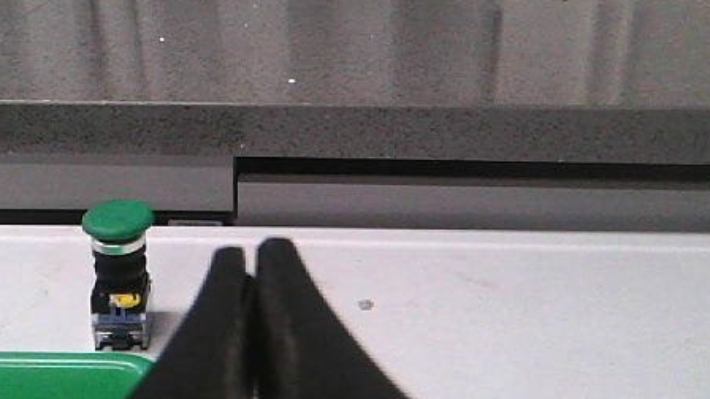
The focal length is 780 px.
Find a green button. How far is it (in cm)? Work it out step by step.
Pixel: (114, 219)
Edge pixels: (83, 220), (152, 220)
Span in the image = 152 - 83 = 69 px
Real span ≈ 3.8 cm
Depth = focal length * real span / span in the image = 780 * 3.8 / 69 = 43.0 cm
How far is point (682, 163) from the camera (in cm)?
52.7
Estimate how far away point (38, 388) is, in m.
0.386
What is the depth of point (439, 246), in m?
0.543
